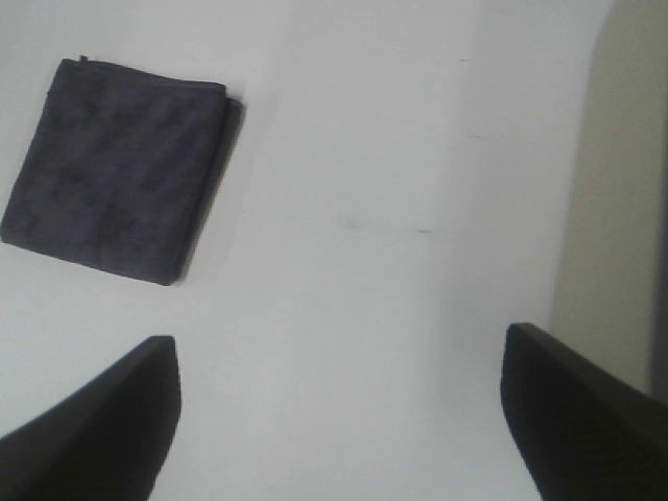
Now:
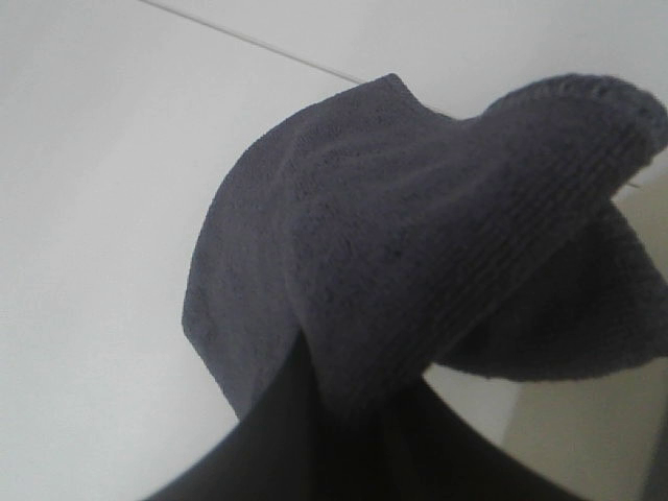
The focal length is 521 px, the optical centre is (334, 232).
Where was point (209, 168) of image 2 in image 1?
[205, 45]
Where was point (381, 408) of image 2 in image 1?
on the gripper
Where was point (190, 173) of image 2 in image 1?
[188, 53]
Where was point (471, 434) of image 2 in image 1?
on the gripper
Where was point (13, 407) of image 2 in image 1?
[53, 286]
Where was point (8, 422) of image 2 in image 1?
[51, 299]
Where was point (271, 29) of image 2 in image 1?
out of view
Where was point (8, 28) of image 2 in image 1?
out of view
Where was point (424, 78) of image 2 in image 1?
out of view
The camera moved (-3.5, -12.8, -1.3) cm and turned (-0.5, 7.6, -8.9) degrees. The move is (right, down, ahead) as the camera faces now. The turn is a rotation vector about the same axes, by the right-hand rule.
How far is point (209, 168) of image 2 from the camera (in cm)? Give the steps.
In image 1: (205, 45)
Lens distortion: small
With the camera's turn undone = (205, 45) rotated by (0.5, -7.6, 8.9) degrees = (161, 8)
Disparity in y = 8 - 168 = -160 px
Pixels from centre = 8 - 232 = -224 px
Depth = (focal length * move down - pixels from centre * move ahead) / disparity = (521 * (-12.8) - (-224) * (-1.3)) / (-160) = (-6668.8 - 291.2) / (-160) = -6960 / (-160) = 43.5 cm
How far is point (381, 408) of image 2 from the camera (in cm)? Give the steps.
In image 1: it moves with the camera, so can't triangulate
Depth by eye ~ 8.6 cm
